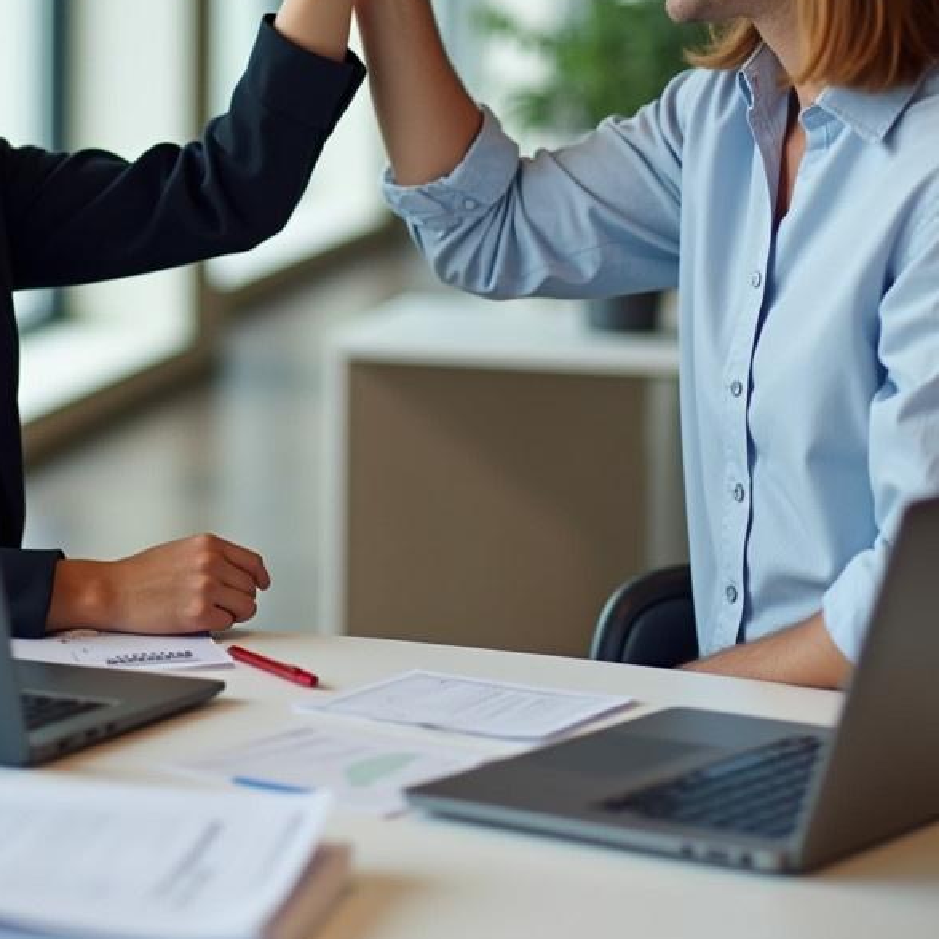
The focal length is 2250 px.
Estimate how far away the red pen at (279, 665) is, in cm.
184.7
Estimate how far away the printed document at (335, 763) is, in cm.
160.4
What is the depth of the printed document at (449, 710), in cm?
174.9
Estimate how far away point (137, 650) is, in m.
1.896
